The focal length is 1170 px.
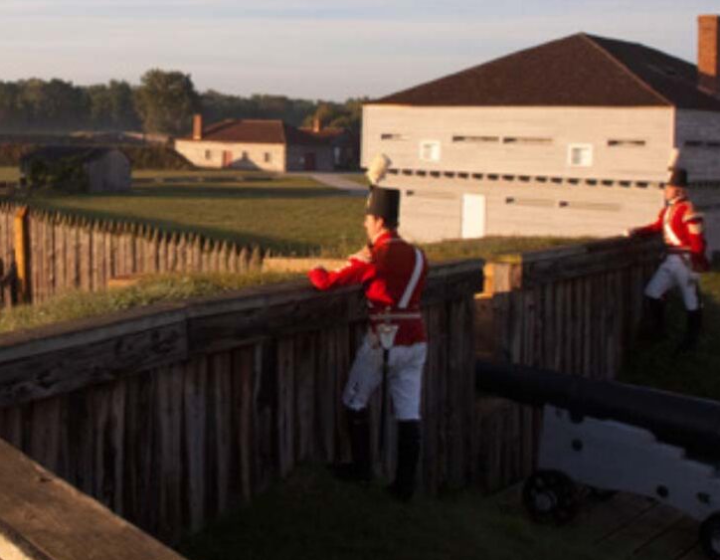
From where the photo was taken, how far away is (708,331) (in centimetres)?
1230

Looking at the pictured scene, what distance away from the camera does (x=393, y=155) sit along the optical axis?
43.9 m

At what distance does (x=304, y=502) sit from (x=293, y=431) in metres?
0.59

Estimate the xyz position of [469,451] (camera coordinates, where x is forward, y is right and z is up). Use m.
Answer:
(8.56, 0.81, -1.26)

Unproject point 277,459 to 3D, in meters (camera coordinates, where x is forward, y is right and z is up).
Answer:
(6.41, -0.45, -0.98)

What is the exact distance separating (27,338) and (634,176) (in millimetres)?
32681

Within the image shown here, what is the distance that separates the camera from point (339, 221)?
49.3m

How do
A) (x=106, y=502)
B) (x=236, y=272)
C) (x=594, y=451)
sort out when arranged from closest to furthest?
(x=106, y=502)
(x=594, y=451)
(x=236, y=272)

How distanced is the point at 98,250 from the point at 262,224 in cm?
3363

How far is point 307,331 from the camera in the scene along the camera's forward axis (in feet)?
21.7

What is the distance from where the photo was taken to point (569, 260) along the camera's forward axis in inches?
402

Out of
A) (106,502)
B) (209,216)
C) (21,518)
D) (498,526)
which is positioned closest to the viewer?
(21,518)

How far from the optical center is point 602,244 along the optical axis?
1095 centimetres

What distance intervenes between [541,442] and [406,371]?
1888mm

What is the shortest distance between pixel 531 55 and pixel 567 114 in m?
5.89

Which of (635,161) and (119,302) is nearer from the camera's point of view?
(119,302)

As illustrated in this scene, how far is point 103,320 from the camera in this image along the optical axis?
5.43 m

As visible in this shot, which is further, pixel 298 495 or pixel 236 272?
pixel 236 272

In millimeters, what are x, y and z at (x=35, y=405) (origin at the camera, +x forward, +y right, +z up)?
(5073, -1404, -542)

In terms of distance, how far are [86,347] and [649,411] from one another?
159 inches

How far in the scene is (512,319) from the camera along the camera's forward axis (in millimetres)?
9460

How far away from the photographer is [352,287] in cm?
697

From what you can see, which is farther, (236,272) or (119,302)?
(236,272)
